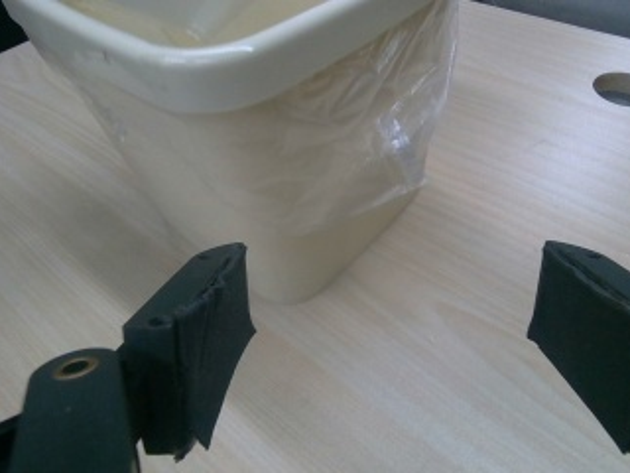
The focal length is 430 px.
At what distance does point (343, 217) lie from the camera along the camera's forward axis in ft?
0.624

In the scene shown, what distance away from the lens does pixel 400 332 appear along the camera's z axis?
0.223m

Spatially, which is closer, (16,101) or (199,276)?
(199,276)

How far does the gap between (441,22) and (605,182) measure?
0.172 meters

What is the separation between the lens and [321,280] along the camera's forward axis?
23.6cm

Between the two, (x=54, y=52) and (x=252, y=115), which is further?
(x=54, y=52)

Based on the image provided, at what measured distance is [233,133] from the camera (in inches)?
5.61

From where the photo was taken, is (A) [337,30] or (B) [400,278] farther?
(B) [400,278]

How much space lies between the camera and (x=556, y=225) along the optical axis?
25.1 cm

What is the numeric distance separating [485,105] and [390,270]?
17.4cm

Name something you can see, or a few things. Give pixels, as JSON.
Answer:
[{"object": "clear plastic liner", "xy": [398, 119]}]

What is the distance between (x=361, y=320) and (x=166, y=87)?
0.150 m

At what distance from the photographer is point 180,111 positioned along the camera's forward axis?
0.448 ft

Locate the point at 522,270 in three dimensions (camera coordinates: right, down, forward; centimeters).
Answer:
(11.9, 2.0, 23.5)

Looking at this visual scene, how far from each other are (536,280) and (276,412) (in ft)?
0.513

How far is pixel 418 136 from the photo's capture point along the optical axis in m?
0.181

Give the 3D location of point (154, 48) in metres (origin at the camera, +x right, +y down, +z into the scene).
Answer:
(-0.047, -0.055, 0.130)

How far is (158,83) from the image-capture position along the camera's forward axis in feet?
0.433
